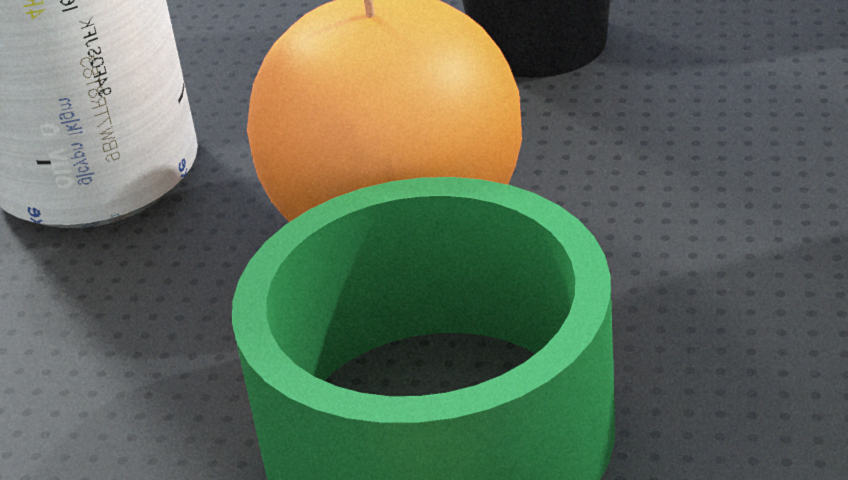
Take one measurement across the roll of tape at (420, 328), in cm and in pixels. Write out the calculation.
Actual span ≈ 9.1 cm
Endpoints: (233, 328), (611, 328)
Span in pixels = 611 − 233 = 378 px
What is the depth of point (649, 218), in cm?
48.8
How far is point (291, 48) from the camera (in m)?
0.454
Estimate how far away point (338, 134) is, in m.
0.438
